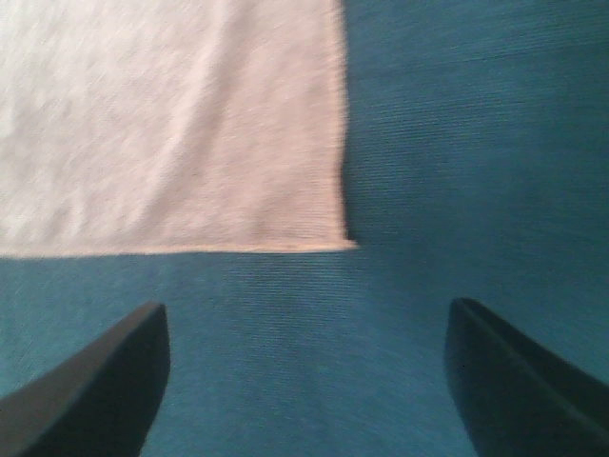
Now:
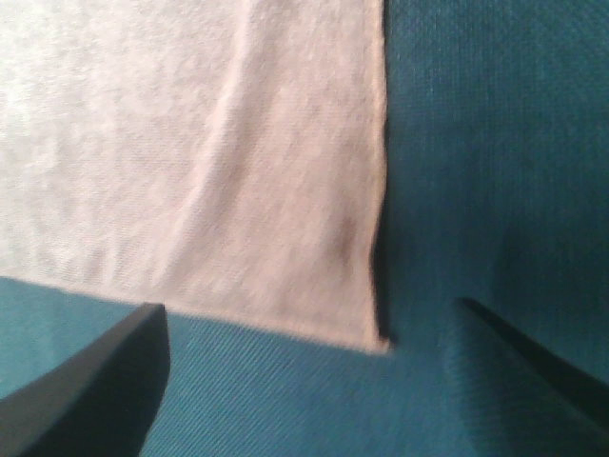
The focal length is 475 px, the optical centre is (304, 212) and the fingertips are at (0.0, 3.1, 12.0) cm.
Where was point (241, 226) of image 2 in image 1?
[218, 165]
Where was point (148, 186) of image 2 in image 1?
[121, 141]
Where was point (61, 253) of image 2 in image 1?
[13, 219]
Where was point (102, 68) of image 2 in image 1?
[72, 39]
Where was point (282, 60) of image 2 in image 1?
[254, 27]
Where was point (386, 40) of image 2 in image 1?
[346, 8]
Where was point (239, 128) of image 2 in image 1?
[216, 82]
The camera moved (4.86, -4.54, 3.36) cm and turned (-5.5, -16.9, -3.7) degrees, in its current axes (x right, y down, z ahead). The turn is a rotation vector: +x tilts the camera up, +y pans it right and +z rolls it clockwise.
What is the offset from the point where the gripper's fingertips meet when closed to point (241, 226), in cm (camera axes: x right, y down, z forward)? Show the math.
Same point in image 1: (218, 165)
Lens distortion: small
With the camera's turn undone = (218, 165) rotated by (5.5, 16.9, 3.7) degrees = (364, 118)
Disparity in x = 364 − 241 = 123 px
Pixels from centre = 364 − 304 = 60 px
Depth = (focal length × move right − pixels from centre × move ahead) / disparity = (475 × 4.86 − 60 × 3.36) / 123 = (2308.5 − 201.6) / 123 = 2106.9 / 123 = 17.1 cm
Right of the camera = (x − centre x) × depth / focal length = (241 − 304) × 17.1 / 475 = -2.3 cm
Down from the camera = (y − centre y) × depth / focal length = (226 − 212) × 17.1 / 475 = 0.5 cm
Offset = (right, down, depth) − fingertips = (-2.3, 0.5, 17.1) − (0.0, 3.1, 12.0) = (-2.3, -2.6, 5.1) cm
Is that point where the fingertips would close? no
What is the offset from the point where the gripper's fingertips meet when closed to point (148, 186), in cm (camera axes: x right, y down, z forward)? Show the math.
Same point in image 1: (121, 141)
Lens distortion: small
With the camera's turn undone = (121, 141) rotated by (5.5, 16.9, 3.7) degrees = (273, 93)
Disparity in x = 273 − 148 = 125 px
Pixels from centre = 273 − 304 = -31 px
Depth = (focal length × move right − pixels from centre × move ahead) / disparity = (475 × 4.86 − (-31) × 3.36) / 125 = (2308.5 − (-104.16)) / 125 = 2412.66 / 125 = 19.3 cm
Right of the camera = (x − centre x) × depth / focal length = (148 − 304) × 19.3 / 475 = -6.3 cm
Down from the camera = (y − centre y) × depth / focal length = (186 − 212) × 19.3 / 475 = -1.1 cm
Offset = (right, down, depth) − fingertips = (-6.3, -1.1, 19.3) − (0.0, 3.1, 12.0) = (-6.3, -4.2, 7.3) cm
Is that point where the fingertips would close? no
